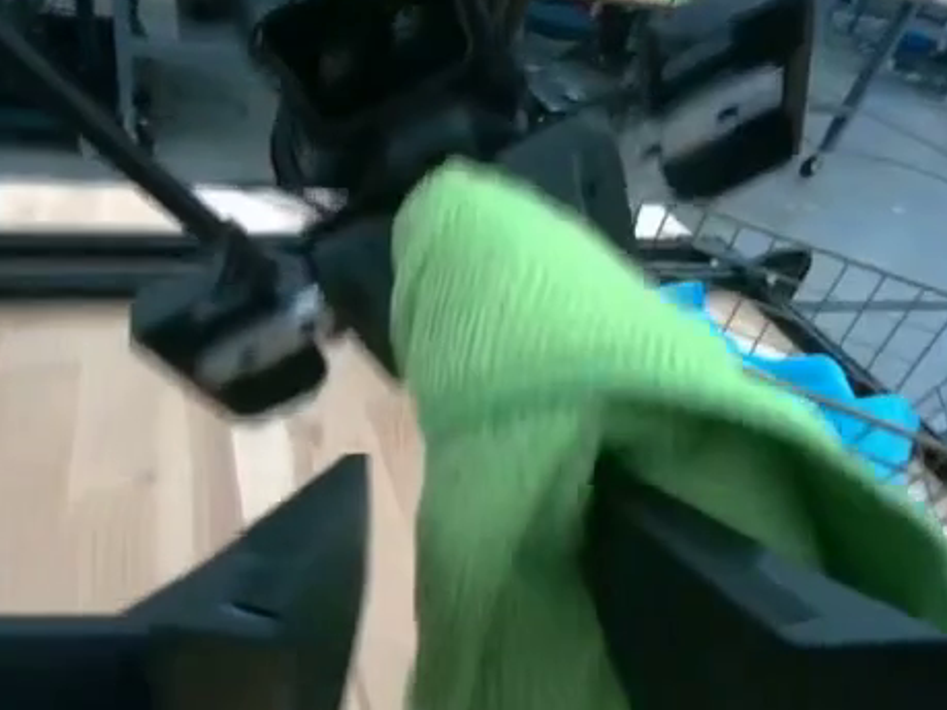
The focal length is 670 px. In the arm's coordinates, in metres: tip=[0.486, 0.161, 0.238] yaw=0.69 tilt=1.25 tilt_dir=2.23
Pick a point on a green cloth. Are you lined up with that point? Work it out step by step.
Green cloth: at (558, 364)
Spot straight below the gripper: (479, 477)
Error right in the image ≈ 0.004 m
Error up in the image ≈ -0.007 m (measured in the arm's xy plane; from this camera angle, the point appears above the landing spot)
Image right, in the arm's axes = (cos(yaw), sin(yaw)) = (cos(0.69), sin(0.69)) = (0.771, 0.637)
Image up, in the arm's axes = (-sin(yaw), cos(yaw)) = (-0.637, 0.771)
Move = error right × image right + error up × image up = 0.004 × (0.771, 0.637) + (-0.007) × (-0.637, 0.771) = (0.008, -0.003) m
Target = tip + move = (0.486, 0.161) + (0.008, -0.003) = (0.494, 0.158) m
Distance to move = √(0.008² + (-0.003)²) = 0.009 m
Lined up (within 0.02 m)? 0.009 < 0.02, so yes
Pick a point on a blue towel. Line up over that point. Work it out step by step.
Blue towel: at (813, 372)
Spot straight below the gripper: (479, 477)
Error right in the image ≈ 0.283 m
Error up in the image ≈ 0.282 m
Image right, in the arm's axes = (cos(yaw), sin(yaw)) = (cos(0.69), sin(0.69)) = (0.771, 0.637)
Image up, in the arm's axes = (-sin(yaw), cos(yaw)) = (-0.637, 0.771)
Move = error right × image right + error up × image up = 0.283 × (0.771, 0.637) + 0.282 × (-0.637, 0.771) = (0.039, 0.398) m
Target = tip + move = (0.486, 0.161) + (0.039, 0.398) = (0.525, 0.559) m
Distance to move = √(0.039² + 0.398²) = 0.400 m
Lined up to begin with (within 0.02 m)? 0.400 ≥ 0.02, so no
